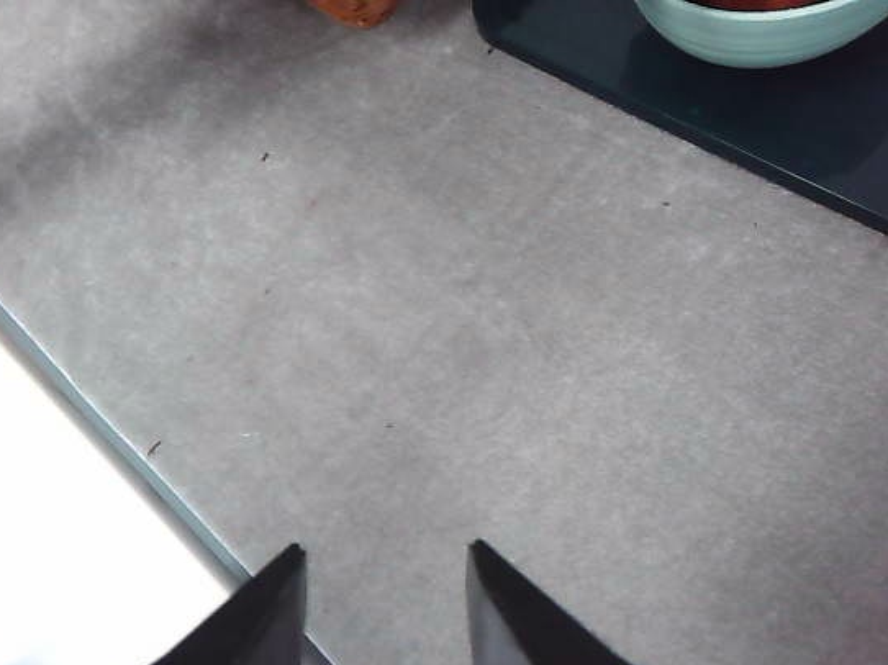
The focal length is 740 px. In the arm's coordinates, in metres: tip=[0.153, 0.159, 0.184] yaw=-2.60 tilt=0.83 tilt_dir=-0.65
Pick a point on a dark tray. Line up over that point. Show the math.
Dark tray: pixel (808, 123)
Where the gripper would land: (554, 637)
Error right in the picture ≈ 0.113 m
Error up in the picture ≈ 0.186 m
Picture right, in the arm's axes = (cos(yaw), sin(yaw)) = (cos(-2.60), sin(-2.60)) = (-0.857, -0.516)
Picture up, in the arm's axes = (-sin(yaw), cos(yaw)) = (0.516, -0.857)
Move = error right · picture right + error up · picture up = 0.113 · (-0.857, -0.516) + 0.186 · (0.516, -0.857) = (-0.001, -0.218) m
New position = tip + move = (0.153, 0.159) + (-0.001, -0.218) = (0.152, -0.059) m
Distance to move = √((-0.001)² + (-0.218)²) = 0.218 m
Lined up to begin with (within 0.02 m)? 0.218 ≥ 0.02, so no
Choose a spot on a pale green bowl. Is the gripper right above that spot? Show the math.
Pale green bowl: pixel (743, 40)
Where the gripper would land: (554, 637)
Error right in the picture ≈ 0.088 m
Error up in the picture ≈ 0.189 m
Picture right, in the arm's axes = (cos(yaw), sin(yaw)) = (cos(-2.60), sin(-2.60)) = (-0.857, -0.516)
Picture up, in the arm's axes = (-sin(yaw), cos(yaw)) = (0.516, -0.857)
Move = error right · picture right + error up · picture up = 0.088 · (-0.857, -0.516) + 0.189 · (0.516, -0.857) = (0.022, -0.207) m
New position = tip + move = (0.153, 0.159) + (0.022, -0.207) = (0.175, -0.048) m
Distance to move = √(0.022² + (-0.207)²) = 0.208 m
Lined up (within 0.02 m)? 0.208 ≥ 0.02, so no
